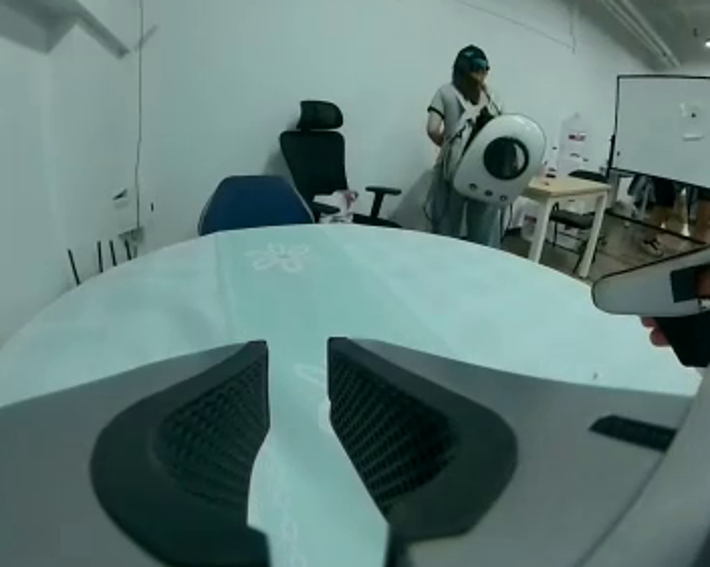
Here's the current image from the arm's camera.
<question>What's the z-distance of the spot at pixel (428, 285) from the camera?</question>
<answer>559 millimeters.</answer>
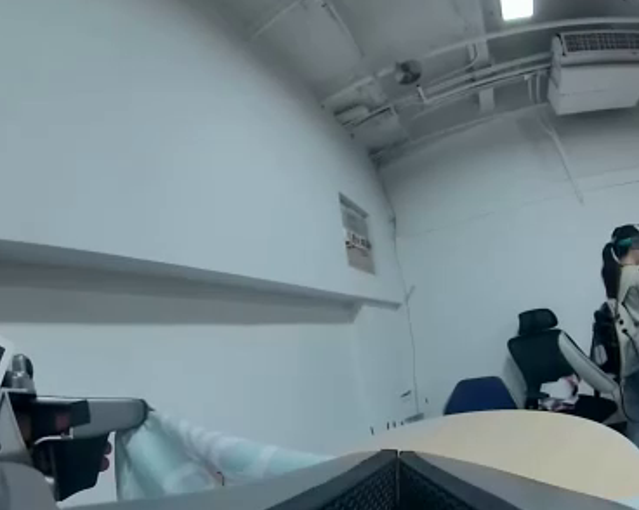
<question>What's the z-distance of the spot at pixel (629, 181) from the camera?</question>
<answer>1243 millimeters.</answer>
